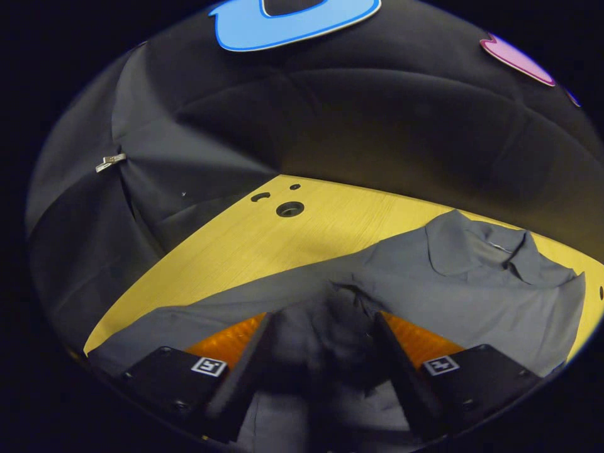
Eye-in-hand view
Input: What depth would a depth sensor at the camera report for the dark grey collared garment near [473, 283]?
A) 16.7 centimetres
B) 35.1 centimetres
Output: A)
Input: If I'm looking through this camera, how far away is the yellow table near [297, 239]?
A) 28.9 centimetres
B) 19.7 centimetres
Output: A)
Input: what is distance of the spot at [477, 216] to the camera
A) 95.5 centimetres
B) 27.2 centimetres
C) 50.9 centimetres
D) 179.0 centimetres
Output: B)
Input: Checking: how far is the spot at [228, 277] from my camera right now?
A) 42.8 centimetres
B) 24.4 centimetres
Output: B)
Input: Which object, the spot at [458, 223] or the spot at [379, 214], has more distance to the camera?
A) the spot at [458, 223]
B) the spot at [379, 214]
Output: B)
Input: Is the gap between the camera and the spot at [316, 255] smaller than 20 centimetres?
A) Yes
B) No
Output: B)
